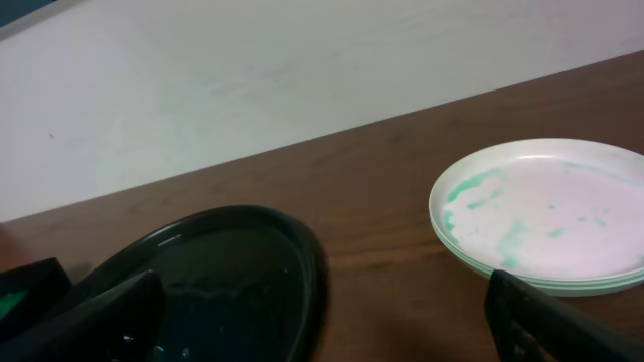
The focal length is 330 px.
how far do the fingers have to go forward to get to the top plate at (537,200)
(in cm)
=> Approximately 19.8 cm.
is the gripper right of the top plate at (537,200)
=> no
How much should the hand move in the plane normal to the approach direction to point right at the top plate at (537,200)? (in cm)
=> 20.4 cm to the right and 7.3 cm down.
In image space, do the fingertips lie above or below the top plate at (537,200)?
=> Below.
